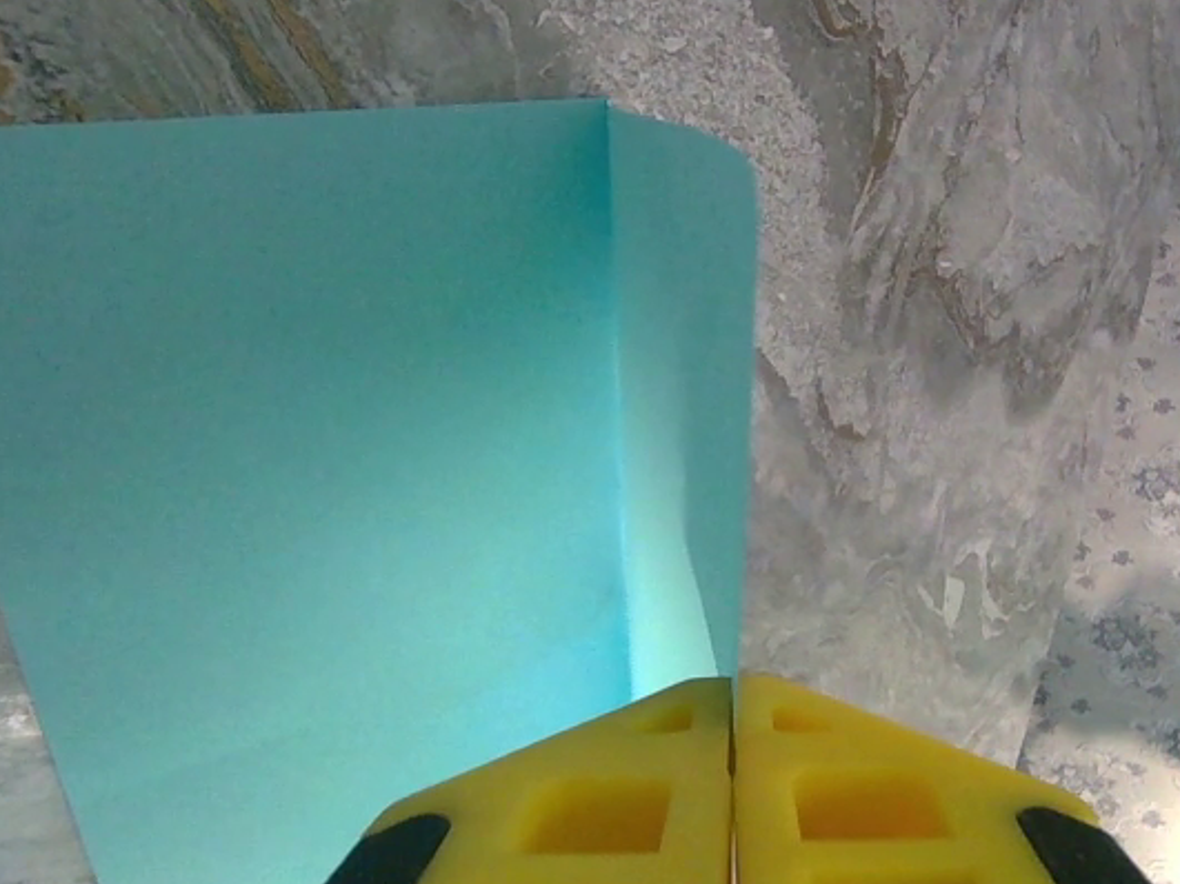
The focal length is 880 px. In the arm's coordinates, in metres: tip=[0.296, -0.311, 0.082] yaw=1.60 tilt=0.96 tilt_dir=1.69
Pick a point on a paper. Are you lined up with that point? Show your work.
Paper: at (374, 394)
Spot straight below the gripper: (377, 545)
Gap right in the picture ~ 0.003 m
Gap up in the picture ~ 0.023 m
Picture right, in the arm's axes = (cos(yaw), sin(yaw)) = (cos(1.60), sin(1.60)) = (-0.029, 1.000)
Picture up, in the arm's axes = (-sin(yaw), cos(yaw)) = (-1.000, -0.029)
Move = gap right * picture right + gap up * picture up = 0.003 * (-0.029, 1.000) + 0.023 * (-1.000, -0.029) = (-0.023, 0.002) m
Target = tip + move = (0.296, -0.311) + (-0.023, 0.002) = (0.273, -0.309) m
Distance to move = sqrt((-0.023)**2 + 0.002**2) = 0.023 m
Lined up (within 0.02 m)? 0.023 >= 0.02, so no
